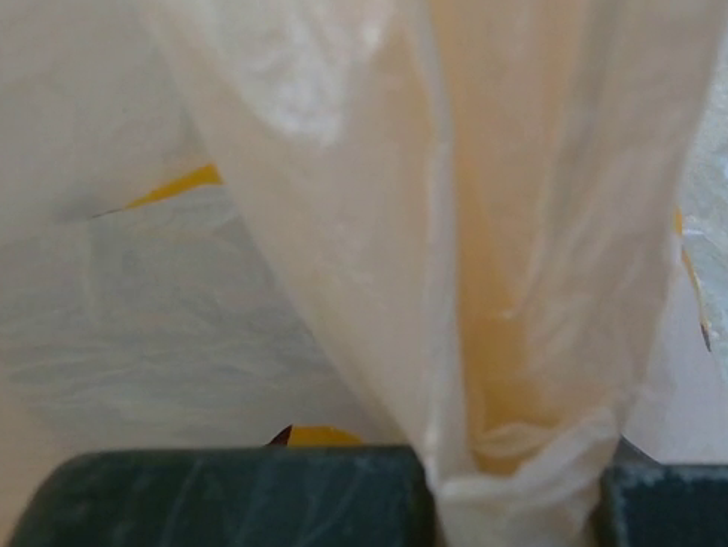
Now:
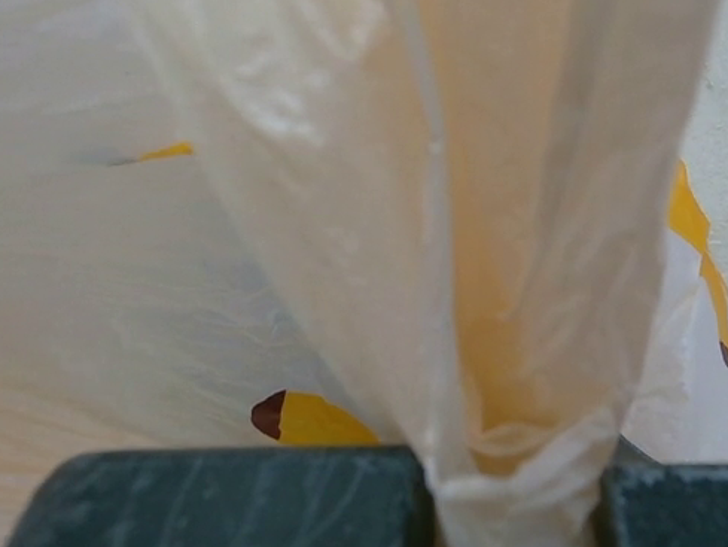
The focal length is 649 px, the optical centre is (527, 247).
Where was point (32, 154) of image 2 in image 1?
out of view
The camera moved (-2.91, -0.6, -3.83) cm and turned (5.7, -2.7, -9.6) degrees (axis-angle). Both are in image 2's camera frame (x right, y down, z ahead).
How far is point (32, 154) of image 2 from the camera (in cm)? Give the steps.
Match in image 1: out of view, so can't triangulate
Depth by eye ≈ 24.6 cm
